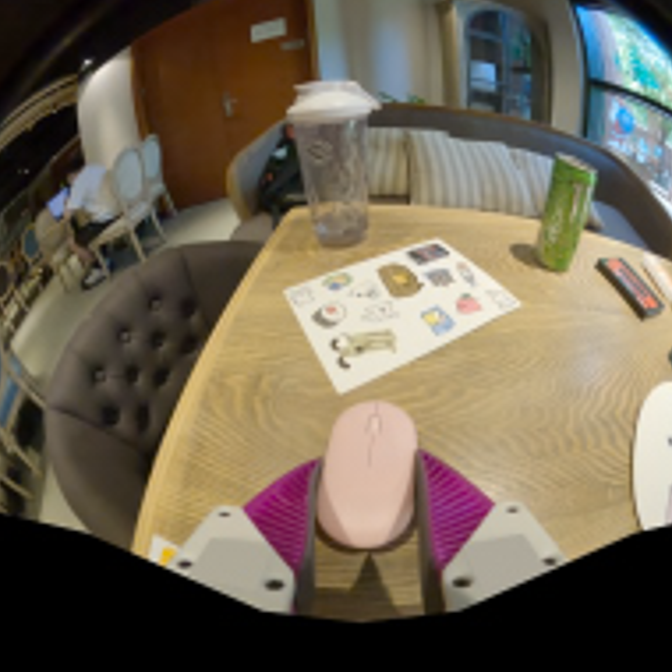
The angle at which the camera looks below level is 47 degrees.
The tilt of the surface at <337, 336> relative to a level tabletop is 1 degree.
